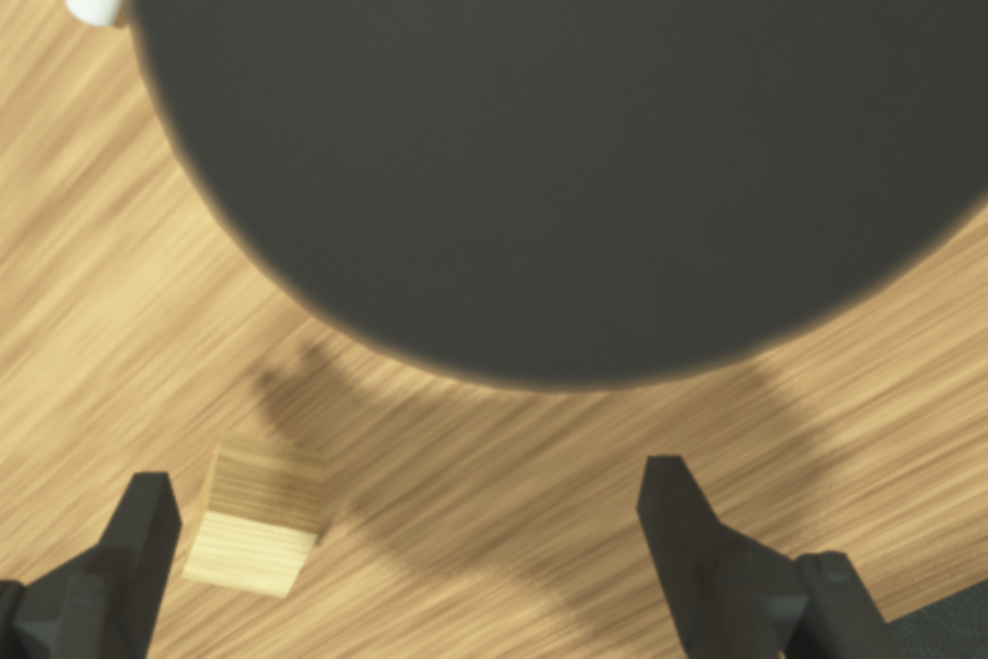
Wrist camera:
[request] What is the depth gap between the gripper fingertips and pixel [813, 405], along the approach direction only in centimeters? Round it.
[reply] Approx. 9 cm.
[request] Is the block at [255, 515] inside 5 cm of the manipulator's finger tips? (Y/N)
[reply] N.
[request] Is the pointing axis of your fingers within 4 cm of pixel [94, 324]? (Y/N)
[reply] N.
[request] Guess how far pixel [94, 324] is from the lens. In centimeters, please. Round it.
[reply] Approx. 22 cm.
